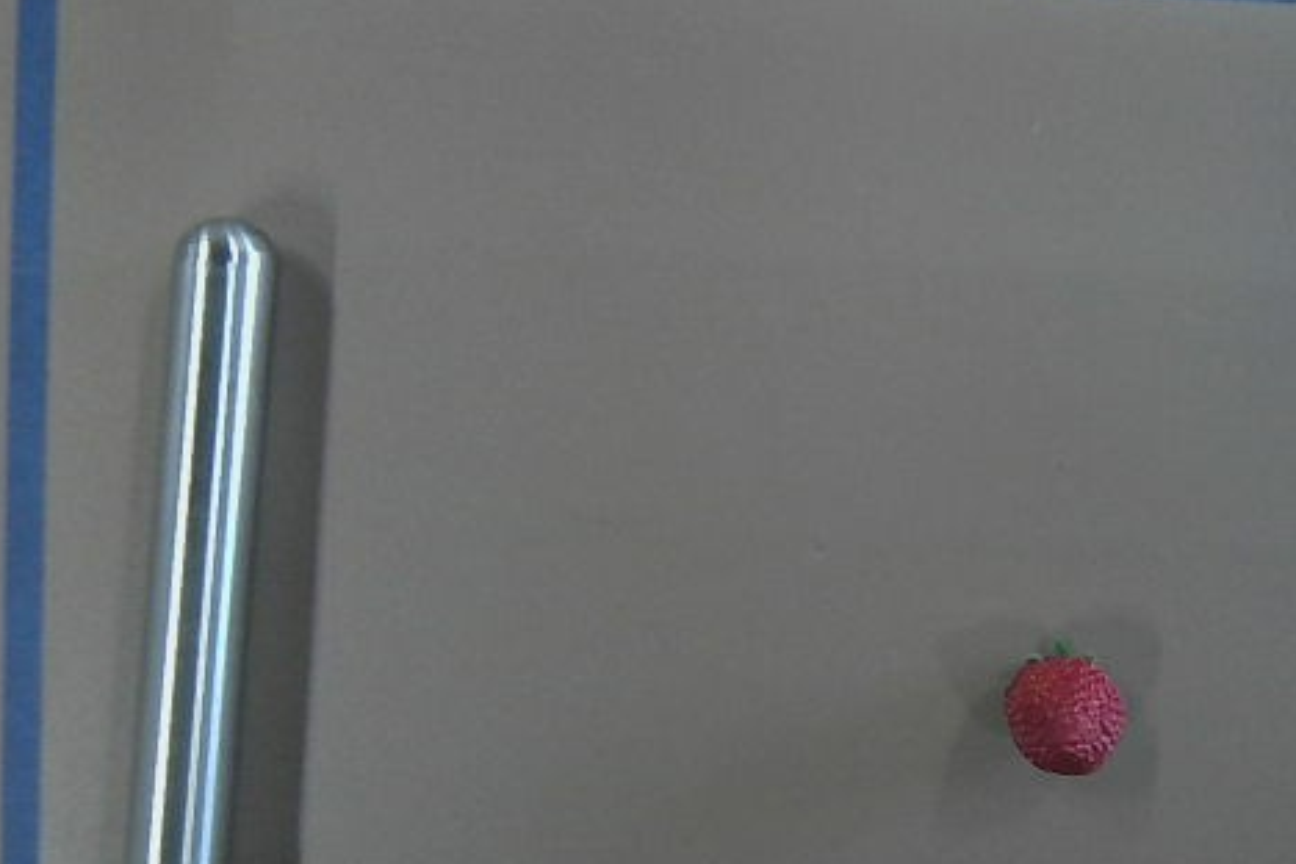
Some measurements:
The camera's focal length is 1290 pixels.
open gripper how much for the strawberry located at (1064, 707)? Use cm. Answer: I'd put it at 3.0 cm.
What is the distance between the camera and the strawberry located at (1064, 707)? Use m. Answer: That's 0.325 m.
